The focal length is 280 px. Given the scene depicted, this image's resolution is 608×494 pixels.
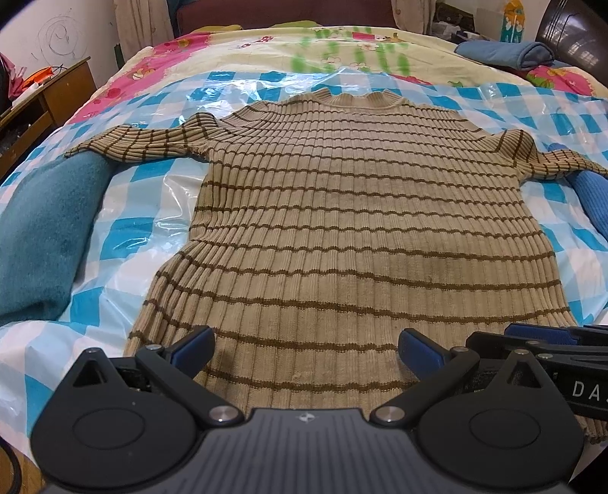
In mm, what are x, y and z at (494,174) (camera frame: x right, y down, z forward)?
(234, -112, 282)

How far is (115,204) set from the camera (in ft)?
0.91

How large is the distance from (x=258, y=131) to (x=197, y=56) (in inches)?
25.72

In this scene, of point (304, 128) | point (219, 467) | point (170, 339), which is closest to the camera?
point (219, 467)

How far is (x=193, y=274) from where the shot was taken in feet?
0.66

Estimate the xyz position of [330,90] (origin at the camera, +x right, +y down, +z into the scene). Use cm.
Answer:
(4.3, -30.5, 43.0)

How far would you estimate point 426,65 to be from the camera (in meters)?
0.50

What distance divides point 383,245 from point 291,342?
10.3cm

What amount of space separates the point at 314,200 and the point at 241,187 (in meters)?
0.08

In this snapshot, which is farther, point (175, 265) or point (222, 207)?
point (222, 207)

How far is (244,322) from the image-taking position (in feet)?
0.58

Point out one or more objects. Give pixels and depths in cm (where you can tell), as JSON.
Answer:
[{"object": "wooden desk", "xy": [42, 103]}, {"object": "folded blue garment", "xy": [505, 53]}, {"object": "blue knit", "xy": [593, 201]}, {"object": "blue-and-white checked plastic sheet", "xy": [144, 228], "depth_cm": 25.6}, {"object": "floral bedspread", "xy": [266, 49], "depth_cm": 58.2}, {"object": "teal cloth", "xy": [42, 236]}]

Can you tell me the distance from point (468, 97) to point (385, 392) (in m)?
0.62

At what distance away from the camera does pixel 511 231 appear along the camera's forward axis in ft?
0.72

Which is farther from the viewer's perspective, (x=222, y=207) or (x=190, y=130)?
(x=190, y=130)

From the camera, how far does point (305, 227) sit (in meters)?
0.24

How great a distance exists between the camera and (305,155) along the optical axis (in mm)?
297

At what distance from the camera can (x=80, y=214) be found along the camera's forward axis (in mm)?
236
